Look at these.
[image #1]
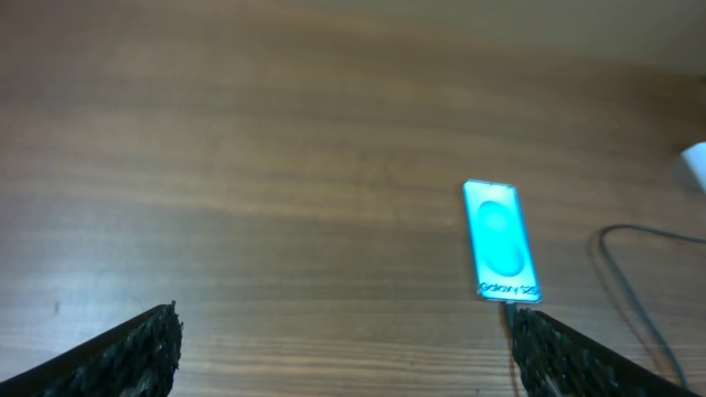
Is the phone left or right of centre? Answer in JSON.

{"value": "right"}

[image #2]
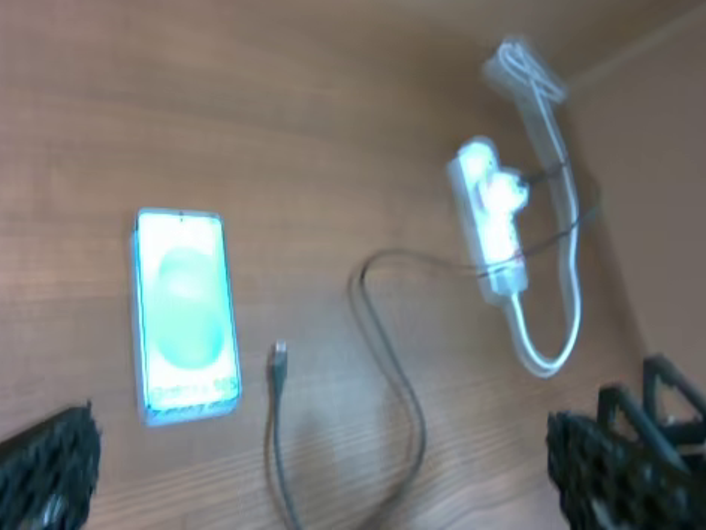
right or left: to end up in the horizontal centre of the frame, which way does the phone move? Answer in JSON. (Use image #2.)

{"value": "right"}

